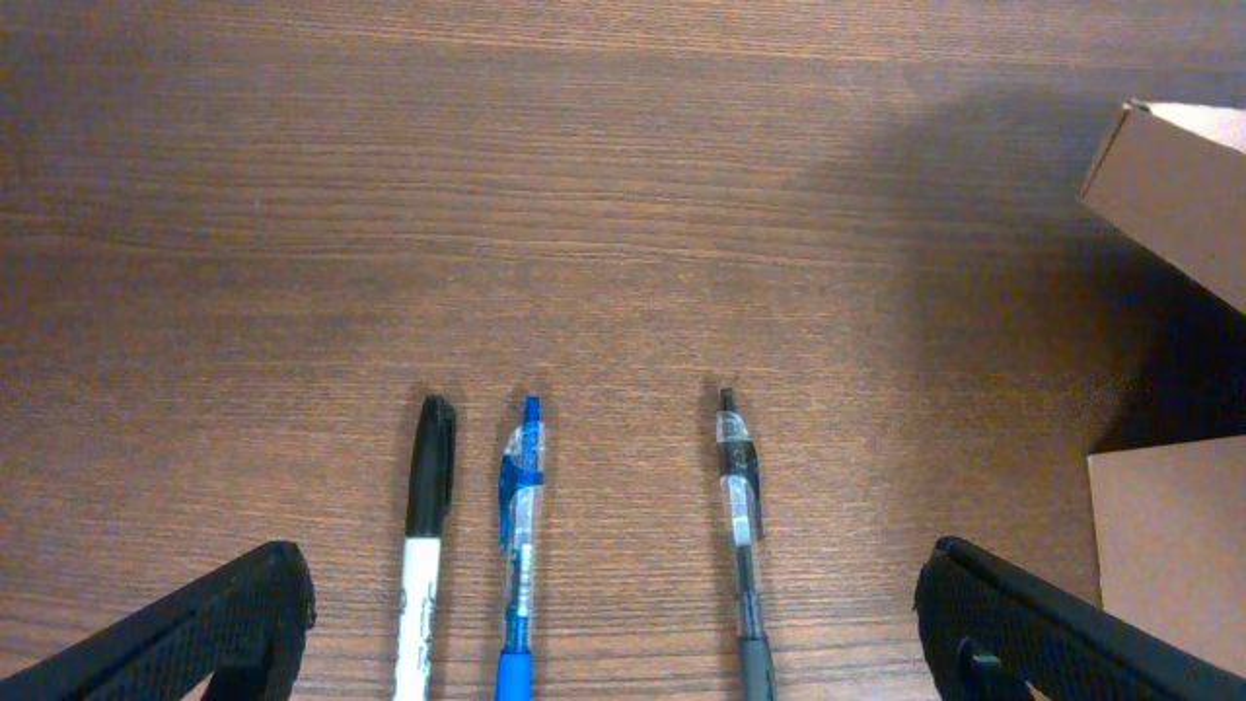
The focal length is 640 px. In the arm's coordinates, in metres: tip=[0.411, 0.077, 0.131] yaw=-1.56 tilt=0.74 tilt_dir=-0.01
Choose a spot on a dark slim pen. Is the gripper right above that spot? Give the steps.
Dark slim pen: pixel (736, 454)
Where the gripper would land: (614, 552)
Gap right in the picture ≈ 0.044 m
Gap up in the picture ≈ 0.035 m
Picture right, in the arm's axes = (cos(yaw), sin(yaw)) = (cos(-1.56), sin(-1.56)) = (0.011, -1.000)
Picture up, in the arm's axes = (-sin(yaw), cos(yaw)) = (1.000, 0.011)
Move = gap right · picture right + gap up · picture up = 0.044 · (0.011, -1.000) + 0.035 · (1.000, 0.011) = (0.035, -0.044) m
Goal = tip + move = (0.411, 0.077) + (0.035, -0.044) = (0.446, 0.033) m
Length of the move = √(0.035² + (-0.044)²) = 0.056 m
Lined up (within 0.02 m)? 0.056 ≥ 0.02, so no
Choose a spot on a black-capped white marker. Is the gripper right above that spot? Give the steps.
Black-capped white marker: pixel (435, 431)
Where the gripper would land: (614, 552)
Gap right in the picture ≈ -0.066 m
Gap up in the picture ≈ 0.042 m
Picture right, in the arm's axes = (cos(yaw), sin(yaw)) = (cos(-1.56), sin(-1.56)) = (0.011, -1.000)
Picture up, in the arm's axes = (-sin(yaw), cos(yaw)) = (1.000, 0.011)
Move = gap right · picture right + gap up · picture up = -0.066 · (0.011, -1.000) + 0.042 · (1.000, 0.011) = (0.041, 0.066) m
Goal = tip + move = (0.411, 0.077) + (0.041, 0.066) = (0.452, 0.143) m
Length of the move = √(0.041² + 0.066²) = 0.078 m
Lined up (within 0.02 m)? 0.078 ≥ 0.02, so no
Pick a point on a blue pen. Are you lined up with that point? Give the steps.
Blue pen: pixel (520, 478)
Where the gripper would land: (614, 552)
Gap right in the picture ≈ -0.034 m
Gap up in the picture ≈ 0.025 m
Picture right, in the arm's axes = (cos(yaw), sin(yaw)) = (cos(-1.56), sin(-1.56)) = (0.011, -1.000)
Picture up, in the arm's axes = (-sin(yaw), cos(yaw)) = (1.000, 0.011)
Move = gap right · picture right + gap up · picture up = -0.034 · (0.011, -1.000) + 0.025 · (1.000, 0.011) = (0.025, 0.034) m
Goal = tip + move = (0.411, 0.077) + (0.025, 0.034) = (0.436, 0.111) m
Length of the move = √(0.025² + 0.034²) = 0.042 m
Lined up (within 0.02 m)? 0.042 ≥ 0.02, so no
